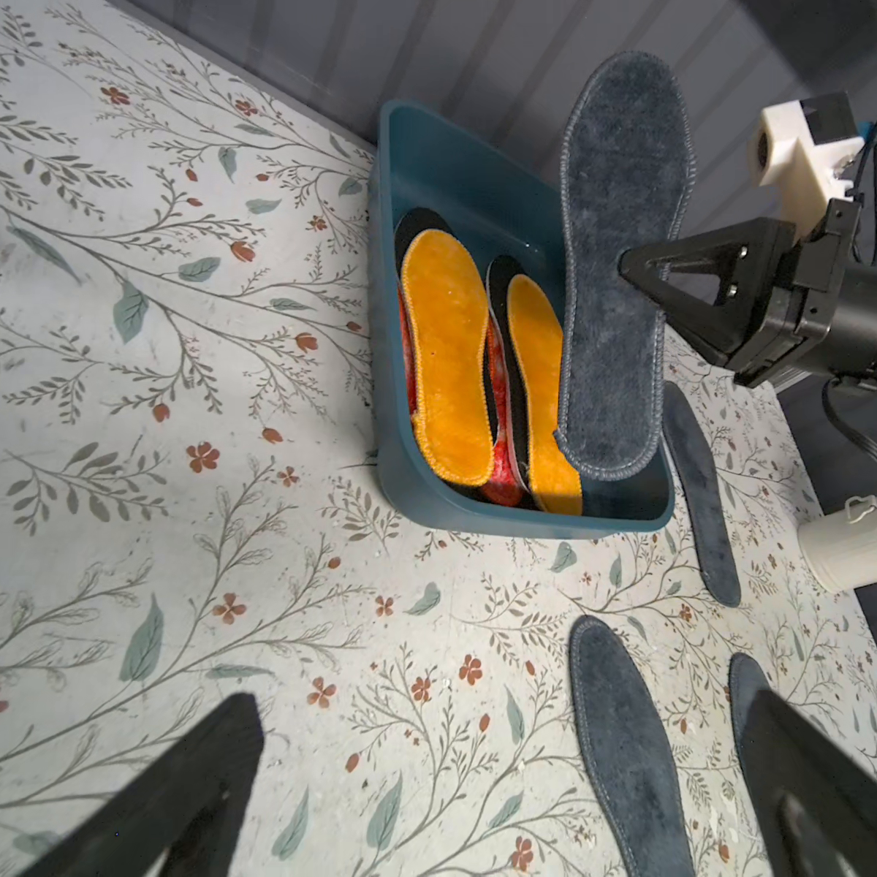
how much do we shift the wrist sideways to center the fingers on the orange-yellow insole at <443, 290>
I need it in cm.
4.3 centimeters left to line up with the orange-yellow insole at <443, 290>.
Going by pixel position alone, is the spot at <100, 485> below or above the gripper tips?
The spot at <100, 485> appears above the gripper tips in the 2D image.
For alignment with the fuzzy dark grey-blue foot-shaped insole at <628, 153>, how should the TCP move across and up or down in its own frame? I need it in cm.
To line the gripper up with the fuzzy dark grey-blue foot-shaped insole at <628, 153> in its own frame, it should move 7.8 centimeters right and 9.7 centimeters up.
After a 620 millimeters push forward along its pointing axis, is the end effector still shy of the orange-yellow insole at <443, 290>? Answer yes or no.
No
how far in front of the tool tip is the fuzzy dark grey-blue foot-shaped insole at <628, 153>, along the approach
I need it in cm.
I'd say 27.3 centimeters.
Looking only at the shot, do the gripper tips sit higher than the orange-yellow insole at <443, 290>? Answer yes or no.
No.
